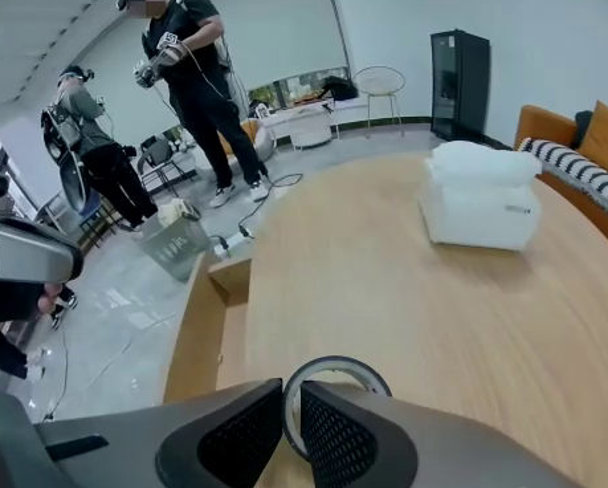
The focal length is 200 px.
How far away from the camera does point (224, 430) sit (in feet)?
0.169

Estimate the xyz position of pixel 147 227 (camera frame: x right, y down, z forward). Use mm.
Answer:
(-819, -119, 900)

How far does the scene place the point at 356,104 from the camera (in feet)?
7.371

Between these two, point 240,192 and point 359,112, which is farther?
point 359,112

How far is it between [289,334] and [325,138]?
228.8cm

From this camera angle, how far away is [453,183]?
0.144 metres

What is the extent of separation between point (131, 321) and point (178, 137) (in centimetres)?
263.0

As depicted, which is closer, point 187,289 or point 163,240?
point 187,289

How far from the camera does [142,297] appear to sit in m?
0.916

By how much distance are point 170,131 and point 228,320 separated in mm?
3176

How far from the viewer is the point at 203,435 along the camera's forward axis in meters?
0.046

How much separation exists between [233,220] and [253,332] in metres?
1.212

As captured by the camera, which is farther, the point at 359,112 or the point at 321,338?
the point at 359,112

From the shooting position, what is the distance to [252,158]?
1343 mm

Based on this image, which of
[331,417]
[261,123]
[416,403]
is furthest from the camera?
[261,123]

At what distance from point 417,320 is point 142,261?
1675 mm

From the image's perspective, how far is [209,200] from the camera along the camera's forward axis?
1.666 metres

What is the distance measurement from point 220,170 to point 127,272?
3.473 feet

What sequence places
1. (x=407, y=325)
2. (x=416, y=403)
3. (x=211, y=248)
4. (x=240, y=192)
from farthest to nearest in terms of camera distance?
(x=240, y=192), (x=211, y=248), (x=407, y=325), (x=416, y=403)

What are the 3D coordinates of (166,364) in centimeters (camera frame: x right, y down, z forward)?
(-15.6, 13.0, 16.9)

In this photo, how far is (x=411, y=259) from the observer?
168 mm

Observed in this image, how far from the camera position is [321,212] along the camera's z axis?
0.252 m

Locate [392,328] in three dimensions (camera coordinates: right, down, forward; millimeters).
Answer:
(63, 56, 125)
